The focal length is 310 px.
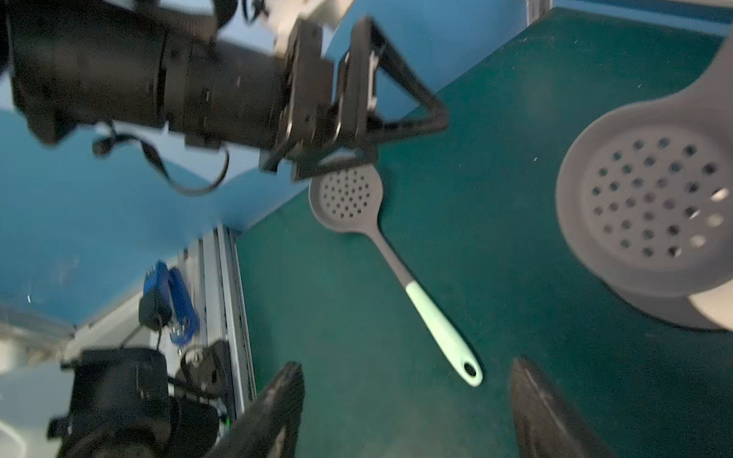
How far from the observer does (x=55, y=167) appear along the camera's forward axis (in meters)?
0.44

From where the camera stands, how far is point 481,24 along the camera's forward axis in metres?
0.52

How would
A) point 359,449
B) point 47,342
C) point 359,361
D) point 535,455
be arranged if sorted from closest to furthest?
point 535,455, point 359,449, point 359,361, point 47,342

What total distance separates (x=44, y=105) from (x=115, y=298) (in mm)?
560

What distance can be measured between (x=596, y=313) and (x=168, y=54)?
13.94 inches

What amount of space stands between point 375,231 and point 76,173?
0.41 meters

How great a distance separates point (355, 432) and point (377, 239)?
19.4 cm

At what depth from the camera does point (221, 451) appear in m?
0.07

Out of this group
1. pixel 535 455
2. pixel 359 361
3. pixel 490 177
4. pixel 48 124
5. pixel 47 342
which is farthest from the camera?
pixel 47 342

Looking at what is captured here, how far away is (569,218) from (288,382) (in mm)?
195

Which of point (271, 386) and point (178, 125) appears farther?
point (178, 125)

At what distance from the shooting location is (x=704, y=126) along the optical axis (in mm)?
137

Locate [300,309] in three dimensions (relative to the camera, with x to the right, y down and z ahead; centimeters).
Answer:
(-8.1, 9.3, 41.2)

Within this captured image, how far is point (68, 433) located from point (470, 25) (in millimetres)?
667

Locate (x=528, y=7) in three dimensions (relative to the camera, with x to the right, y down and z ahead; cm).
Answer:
(31.5, -39.9, 53.7)

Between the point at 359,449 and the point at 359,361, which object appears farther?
the point at 359,361

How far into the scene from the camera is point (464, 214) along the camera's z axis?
0.38 meters

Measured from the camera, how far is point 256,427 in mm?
73

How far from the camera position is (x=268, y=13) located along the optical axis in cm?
18.8

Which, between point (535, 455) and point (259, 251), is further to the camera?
point (259, 251)

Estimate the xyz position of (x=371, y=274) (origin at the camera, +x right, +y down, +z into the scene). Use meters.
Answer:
(0.009, 0.051, 0.394)

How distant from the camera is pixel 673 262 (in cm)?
15.7

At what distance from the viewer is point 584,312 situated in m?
0.27
